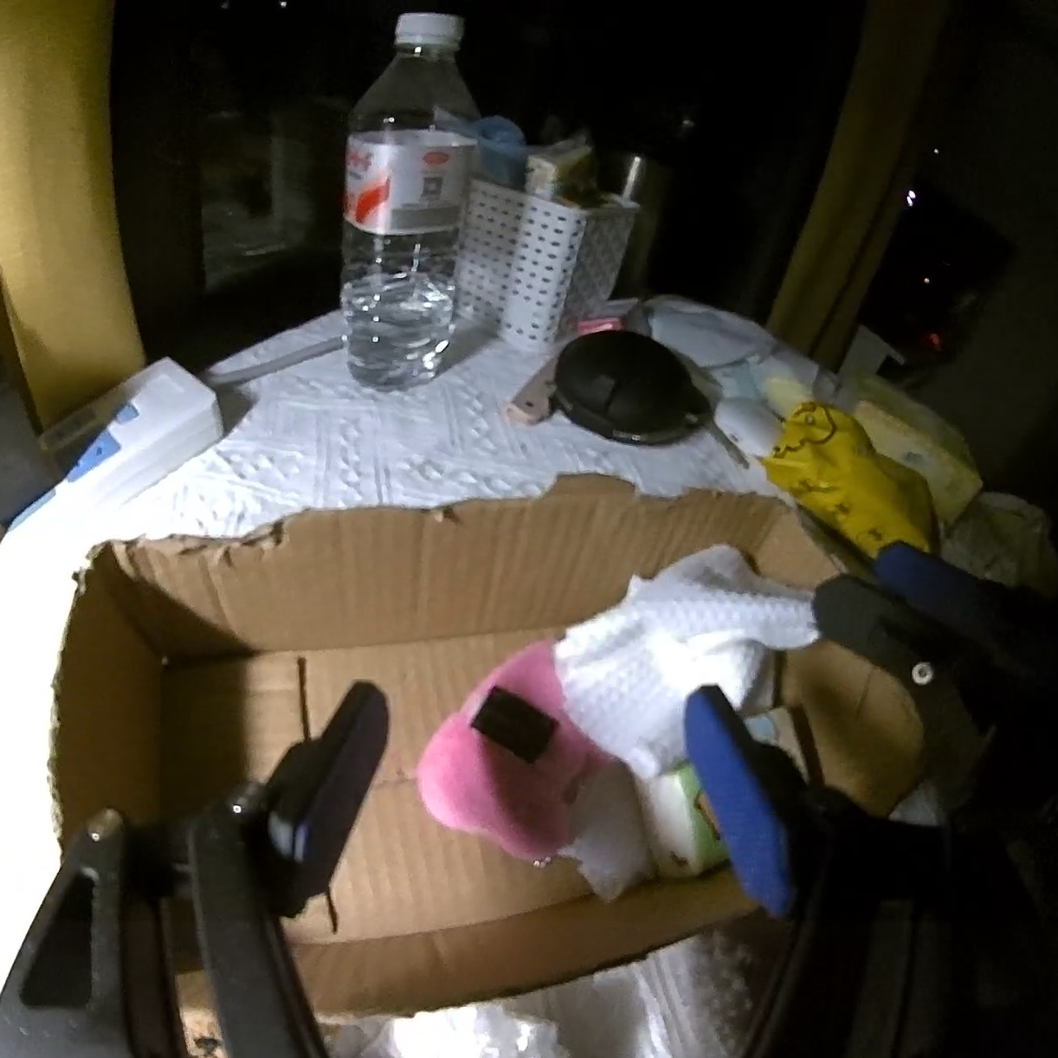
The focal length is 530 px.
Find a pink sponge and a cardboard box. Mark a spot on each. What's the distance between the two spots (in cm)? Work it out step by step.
Pink sponge: pixel (474, 787), depth ≈ 14.9 cm
Cardboard box: pixel (205, 654), depth ≈ 17.0 cm
Difference across the image ≈ 11.0 cm
Depth difference = 17.0 - 14.9 = 2.1 cm
Total distance = √(difference across the image² + depth difference²) = √(11.0² + 2.1²) = 11.2 cm
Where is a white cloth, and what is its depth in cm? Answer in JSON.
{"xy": [706, 622], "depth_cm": 16.1}
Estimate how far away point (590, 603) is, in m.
0.215
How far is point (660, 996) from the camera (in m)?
0.134
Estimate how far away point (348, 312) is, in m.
0.271
